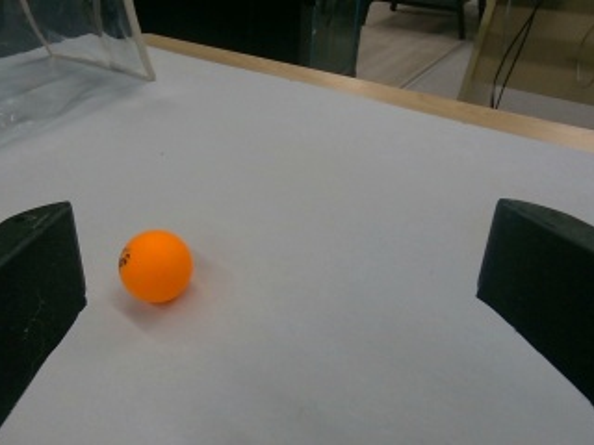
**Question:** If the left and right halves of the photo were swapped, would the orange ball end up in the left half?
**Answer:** no

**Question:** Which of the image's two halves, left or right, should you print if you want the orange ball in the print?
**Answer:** left

